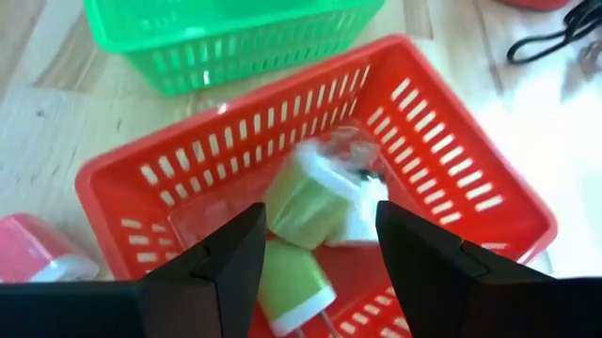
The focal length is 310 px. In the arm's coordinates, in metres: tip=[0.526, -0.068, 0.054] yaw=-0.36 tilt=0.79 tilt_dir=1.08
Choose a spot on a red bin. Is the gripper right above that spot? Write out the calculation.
Red bin: at (451, 141)
Spot straight below the gripper: (317, 236)
Error right in the image ≈ 0.067 m
Error up in the image ≈ 0.047 m
Image right, in the arm's axes = (cos(yaw), sin(yaw)) = (cos(-0.36), sin(-0.36)) = (0.936, -0.352)
Image up, in the arm's axes = (-sin(yaw), cos(yaw)) = (0.352, 0.936)
Move = error right × image right + error up × image up = 0.067 × (0.936, -0.352) + 0.047 × (0.352, 0.936) = (0.079, 0.020) m
New position = tip + move = (0.526, -0.068) + (0.079, 0.020) = (0.605, -0.048) m
Distance to move = √(0.079² + 0.020²) = 0.081 m
Lined up (within 0.02 m)? 0.081 ≥ 0.02, so no
